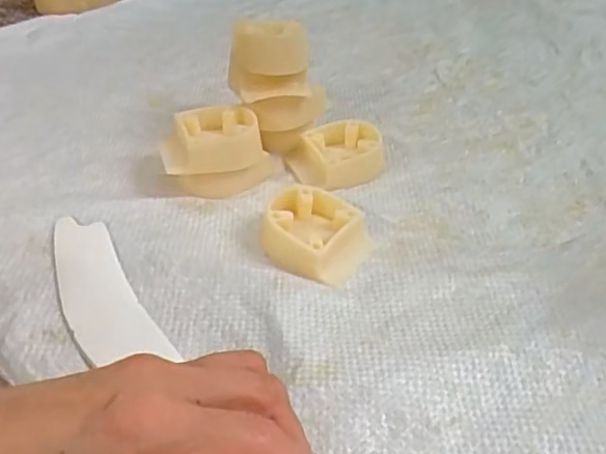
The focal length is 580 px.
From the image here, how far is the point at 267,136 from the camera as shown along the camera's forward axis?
0.39 metres

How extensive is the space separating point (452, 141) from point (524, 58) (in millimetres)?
182

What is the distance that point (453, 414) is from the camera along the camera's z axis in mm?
247

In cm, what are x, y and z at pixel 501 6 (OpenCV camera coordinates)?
(21.1, -23.4, 62.0)

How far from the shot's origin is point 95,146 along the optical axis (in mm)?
403

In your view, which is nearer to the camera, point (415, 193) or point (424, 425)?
point (424, 425)

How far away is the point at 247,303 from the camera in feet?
0.97

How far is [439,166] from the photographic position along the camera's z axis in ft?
1.31

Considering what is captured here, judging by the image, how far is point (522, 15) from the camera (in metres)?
0.60

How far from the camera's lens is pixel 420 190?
1.245ft

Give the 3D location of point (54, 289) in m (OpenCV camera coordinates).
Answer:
(-0.129, 0.032, 0.302)

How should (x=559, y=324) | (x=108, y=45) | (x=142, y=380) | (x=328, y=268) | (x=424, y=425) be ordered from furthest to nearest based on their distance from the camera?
(x=108, y=45) → (x=328, y=268) → (x=559, y=324) → (x=424, y=425) → (x=142, y=380)

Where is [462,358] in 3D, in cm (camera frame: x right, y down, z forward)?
(7.2, 6.0, 26.5)

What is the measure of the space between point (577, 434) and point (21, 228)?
30.1 cm

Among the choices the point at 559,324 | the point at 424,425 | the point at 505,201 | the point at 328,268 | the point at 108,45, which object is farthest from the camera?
the point at 108,45

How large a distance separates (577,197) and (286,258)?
198mm

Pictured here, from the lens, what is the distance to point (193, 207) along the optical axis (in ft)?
1.17

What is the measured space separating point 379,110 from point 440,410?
0.28 m

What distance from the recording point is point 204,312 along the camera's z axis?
0.964 feet

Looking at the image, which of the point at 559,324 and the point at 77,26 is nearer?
the point at 559,324

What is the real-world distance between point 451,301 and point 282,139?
16.8cm

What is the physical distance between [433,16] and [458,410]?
1.573ft

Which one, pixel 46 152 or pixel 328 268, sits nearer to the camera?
pixel 328 268
